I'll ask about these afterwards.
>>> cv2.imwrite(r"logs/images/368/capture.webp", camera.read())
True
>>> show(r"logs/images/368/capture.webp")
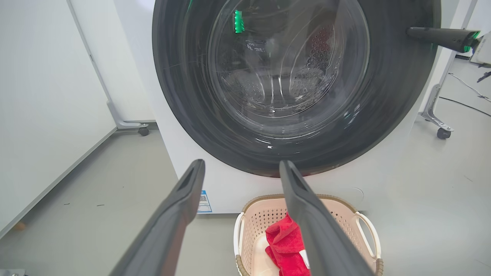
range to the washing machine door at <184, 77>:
345 millimetres.
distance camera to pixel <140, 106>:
1120 millimetres.
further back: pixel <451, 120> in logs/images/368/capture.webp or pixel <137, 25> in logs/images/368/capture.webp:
Pixel <451, 120> in logs/images/368/capture.webp.
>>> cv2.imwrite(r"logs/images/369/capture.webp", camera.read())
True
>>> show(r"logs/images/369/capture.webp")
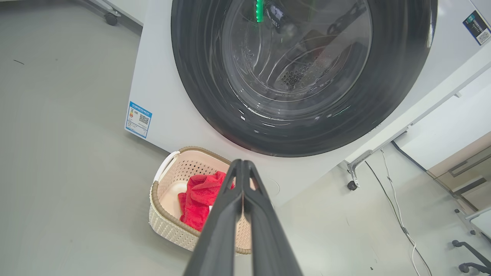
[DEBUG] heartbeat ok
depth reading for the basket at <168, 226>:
335 millimetres.
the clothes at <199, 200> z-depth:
410 millimetres.
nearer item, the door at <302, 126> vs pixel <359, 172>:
The door at <302, 126>.
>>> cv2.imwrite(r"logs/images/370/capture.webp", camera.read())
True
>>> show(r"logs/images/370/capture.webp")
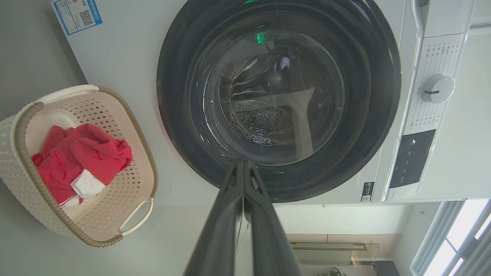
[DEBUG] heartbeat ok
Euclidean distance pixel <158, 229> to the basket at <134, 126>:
469 millimetres.
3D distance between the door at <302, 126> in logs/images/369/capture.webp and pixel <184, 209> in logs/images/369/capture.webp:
330 millimetres.
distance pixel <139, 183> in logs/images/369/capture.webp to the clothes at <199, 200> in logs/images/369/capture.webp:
192 millimetres.
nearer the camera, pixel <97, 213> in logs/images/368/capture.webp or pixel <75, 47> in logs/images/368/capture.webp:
Pixel <97, 213> in logs/images/368/capture.webp.
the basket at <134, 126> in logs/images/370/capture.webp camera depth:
400 millimetres.
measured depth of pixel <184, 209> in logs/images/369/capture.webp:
432 millimetres.
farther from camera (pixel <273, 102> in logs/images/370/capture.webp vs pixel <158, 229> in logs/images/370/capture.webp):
Pixel <158, 229> in logs/images/370/capture.webp.
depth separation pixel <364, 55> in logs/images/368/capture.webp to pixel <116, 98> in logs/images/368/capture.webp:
783 millimetres.
